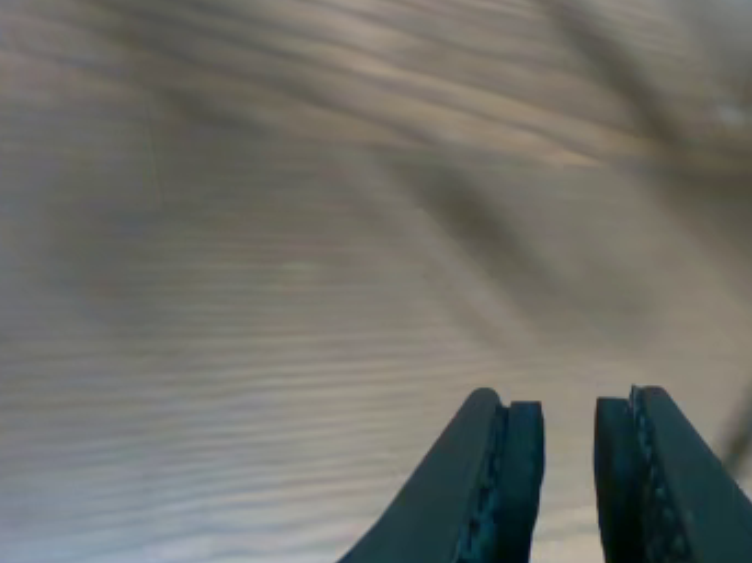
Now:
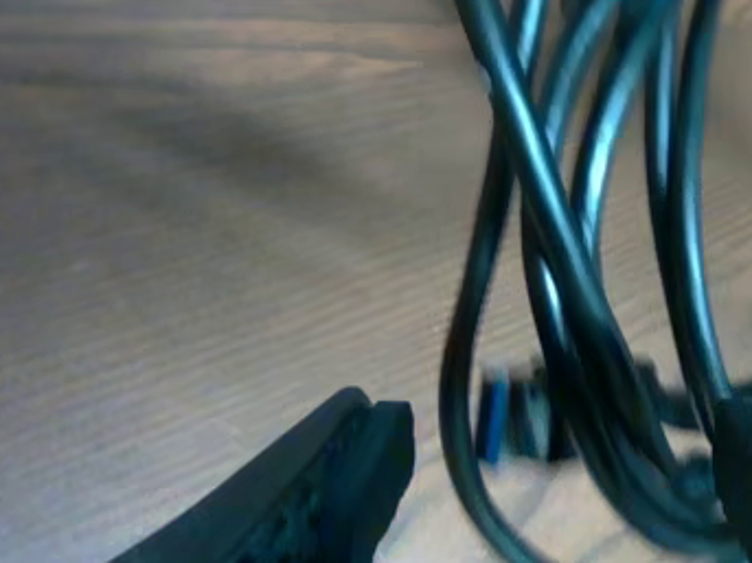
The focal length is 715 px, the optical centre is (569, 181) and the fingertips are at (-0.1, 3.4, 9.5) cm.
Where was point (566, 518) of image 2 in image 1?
out of view
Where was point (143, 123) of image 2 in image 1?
[386, 158]
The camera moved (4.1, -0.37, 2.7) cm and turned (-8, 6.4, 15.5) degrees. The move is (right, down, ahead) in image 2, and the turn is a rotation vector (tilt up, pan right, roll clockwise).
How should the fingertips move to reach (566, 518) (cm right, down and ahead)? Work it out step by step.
Same point in image 1: out of view, so can't triangulate
Estimated depth ≈ 31.1 cm
Right of the camera = (x - centre x) × depth / focal length = (566 - 569) × 31.1 / 715 = -0.1 cm
Down from the camera = (y - centre y) × depth / focal length = (518 - 181) × 31.1 / 715 = 14.7 cm
Offset = (right, down, depth) - fingertips = (-0.1, 14.7, 31.1) - (-0.1, 3.4, 9.5) = (0.0, 11.3, 21.6) cm
If I closed now, would that point be between the fingertips? no
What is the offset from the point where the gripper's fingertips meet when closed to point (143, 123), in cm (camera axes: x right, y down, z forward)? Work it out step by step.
Same point in image 1: (386, 158)
Lens distortion: small
Without the rotation = (386, 158) rotated by (8, -6.4, -15.5) degrees = (283, 119)
Disparity in x = 283 - 143 = 140 px
Pixels from centre = 283 - 569 = -286 px
Depth = (focal length × move right - pixels from centre × move ahead) / disparity = (715 × 4.1 - (-286) × 2.7) / 140 = (2931.5 - (-772.2)) / 140 = 3703.7 / 140 = 26.5 cm
Right of the camera ≈ -16.0 cm
Down from the camera ≈ -2.2 cm
Offset = (right, down, depth) - fingertips = (-16.0, -2.2, 26.5) - (-0.1, 3.4, 9.5) = (-15.9, -5.6, 17.0) cm
If I closed now, would that point be between the fingertips? no
